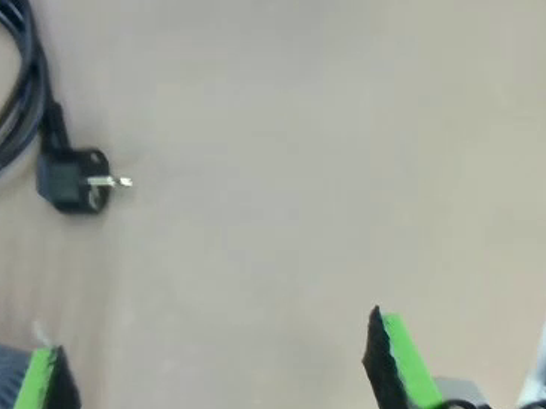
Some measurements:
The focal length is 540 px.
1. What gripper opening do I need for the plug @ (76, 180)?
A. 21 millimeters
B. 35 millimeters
B
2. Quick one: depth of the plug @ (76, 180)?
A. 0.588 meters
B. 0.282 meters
B
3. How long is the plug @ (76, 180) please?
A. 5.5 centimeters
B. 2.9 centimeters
A
